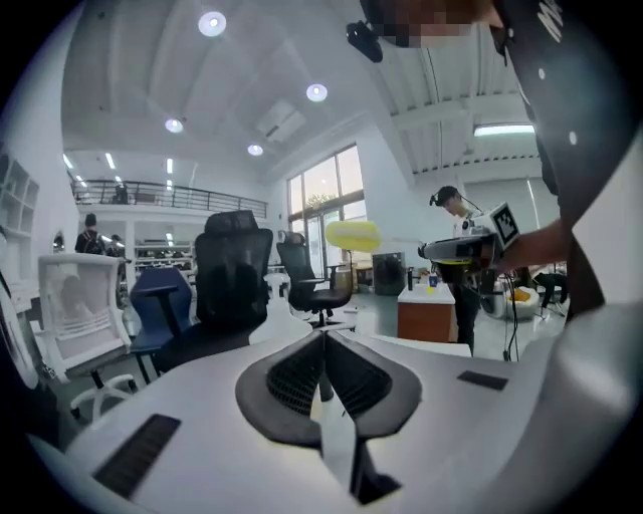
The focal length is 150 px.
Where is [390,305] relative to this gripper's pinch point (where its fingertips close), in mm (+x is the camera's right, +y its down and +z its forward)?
(1110, 748, 2185)

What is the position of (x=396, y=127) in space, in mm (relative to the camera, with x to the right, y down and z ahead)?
(947, -1649, 1468)

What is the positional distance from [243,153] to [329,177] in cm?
338.7

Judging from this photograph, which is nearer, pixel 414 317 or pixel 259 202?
pixel 414 317

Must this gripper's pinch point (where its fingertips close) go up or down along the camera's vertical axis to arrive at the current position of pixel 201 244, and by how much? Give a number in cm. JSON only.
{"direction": "up", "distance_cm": 13.2}

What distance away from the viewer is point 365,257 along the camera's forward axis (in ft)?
13.126

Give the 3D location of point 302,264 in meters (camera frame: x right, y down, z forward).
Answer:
(-0.208, 0.084, 1.639)

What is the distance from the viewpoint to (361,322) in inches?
69.19

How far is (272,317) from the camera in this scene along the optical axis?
22.2cm

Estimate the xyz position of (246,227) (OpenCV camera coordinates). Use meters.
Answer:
(-0.487, -0.191, 0.911)

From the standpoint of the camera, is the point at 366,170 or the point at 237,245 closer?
the point at 237,245

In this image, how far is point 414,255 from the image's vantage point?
3113mm

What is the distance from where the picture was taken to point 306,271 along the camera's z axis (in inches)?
65.29

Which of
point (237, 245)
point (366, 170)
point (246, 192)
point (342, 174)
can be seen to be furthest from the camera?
point (246, 192)

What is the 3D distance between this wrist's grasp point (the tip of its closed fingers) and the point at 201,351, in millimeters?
681

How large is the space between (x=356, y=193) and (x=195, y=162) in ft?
18.813

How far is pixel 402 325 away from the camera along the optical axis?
1.039 metres

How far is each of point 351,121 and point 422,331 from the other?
470.2 centimetres

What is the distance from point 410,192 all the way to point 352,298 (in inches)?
108.94

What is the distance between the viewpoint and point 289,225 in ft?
19.494

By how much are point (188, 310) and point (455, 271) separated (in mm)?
1386

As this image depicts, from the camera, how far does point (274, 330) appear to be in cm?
21.2

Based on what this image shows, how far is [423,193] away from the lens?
2903 mm

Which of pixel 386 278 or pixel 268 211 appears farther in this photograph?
pixel 268 211

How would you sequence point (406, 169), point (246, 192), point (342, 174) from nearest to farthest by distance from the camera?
1. point (406, 169)
2. point (342, 174)
3. point (246, 192)

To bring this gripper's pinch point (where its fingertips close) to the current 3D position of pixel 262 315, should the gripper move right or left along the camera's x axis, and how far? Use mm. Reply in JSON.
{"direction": "left", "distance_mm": 367}

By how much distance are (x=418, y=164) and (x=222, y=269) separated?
363.2 cm
